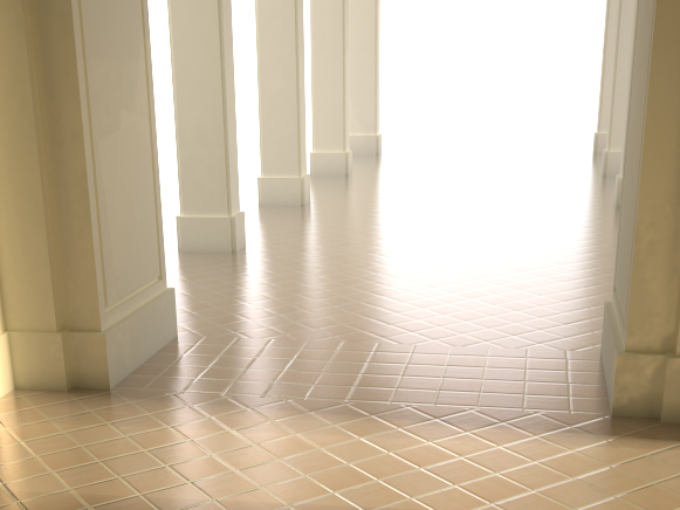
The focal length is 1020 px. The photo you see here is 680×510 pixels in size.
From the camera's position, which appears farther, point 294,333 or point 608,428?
point 294,333

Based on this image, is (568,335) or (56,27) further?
(568,335)

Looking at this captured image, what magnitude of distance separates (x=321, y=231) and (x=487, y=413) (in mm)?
7340

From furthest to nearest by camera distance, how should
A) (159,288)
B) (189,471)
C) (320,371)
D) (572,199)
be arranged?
(572,199) → (159,288) → (320,371) → (189,471)

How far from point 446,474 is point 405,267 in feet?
19.0

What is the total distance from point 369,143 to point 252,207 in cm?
793

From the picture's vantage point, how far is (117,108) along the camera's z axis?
7.64 meters

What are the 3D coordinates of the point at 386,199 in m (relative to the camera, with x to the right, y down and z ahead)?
(0.73, -0.86, 16.66)

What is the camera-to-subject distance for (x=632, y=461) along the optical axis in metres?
5.93

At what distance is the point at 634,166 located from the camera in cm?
688

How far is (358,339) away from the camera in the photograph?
28.1ft

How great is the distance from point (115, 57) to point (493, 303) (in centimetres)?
418

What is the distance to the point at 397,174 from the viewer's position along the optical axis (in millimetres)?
19823

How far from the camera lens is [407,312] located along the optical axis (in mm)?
9449

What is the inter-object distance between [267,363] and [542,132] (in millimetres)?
21563

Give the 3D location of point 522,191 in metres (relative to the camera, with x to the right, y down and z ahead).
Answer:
(2.96, -1.00, 17.28)

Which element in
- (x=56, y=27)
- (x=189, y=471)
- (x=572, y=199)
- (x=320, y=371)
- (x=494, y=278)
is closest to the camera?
(x=189, y=471)

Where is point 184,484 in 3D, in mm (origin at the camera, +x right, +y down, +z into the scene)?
(-876, 1286, 5633)

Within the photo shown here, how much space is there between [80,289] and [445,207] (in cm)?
913

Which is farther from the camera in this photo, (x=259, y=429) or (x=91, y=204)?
(x=91, y=204)

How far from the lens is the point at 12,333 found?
7301mm

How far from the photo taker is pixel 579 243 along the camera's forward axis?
12647 millimetres

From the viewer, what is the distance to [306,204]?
53.4 feet
